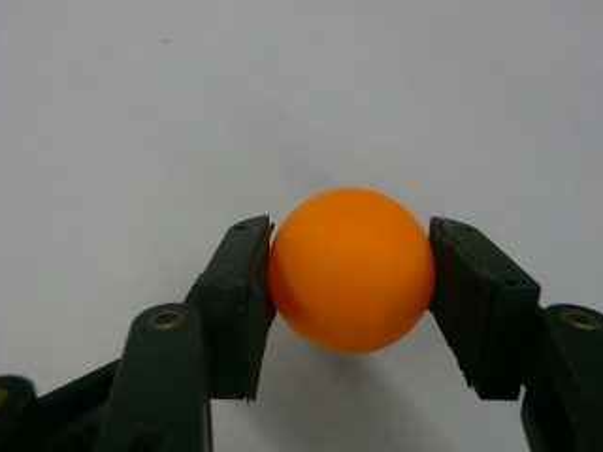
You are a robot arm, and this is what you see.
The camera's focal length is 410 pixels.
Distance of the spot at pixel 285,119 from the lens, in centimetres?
17.6 centimetres
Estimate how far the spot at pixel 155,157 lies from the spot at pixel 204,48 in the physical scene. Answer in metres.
0.060 metres
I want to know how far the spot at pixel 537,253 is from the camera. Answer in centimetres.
16.4 centimetres
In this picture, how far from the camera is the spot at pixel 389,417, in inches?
5.3 inches
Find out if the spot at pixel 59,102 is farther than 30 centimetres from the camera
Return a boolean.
false
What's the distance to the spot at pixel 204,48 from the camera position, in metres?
0.186 metres
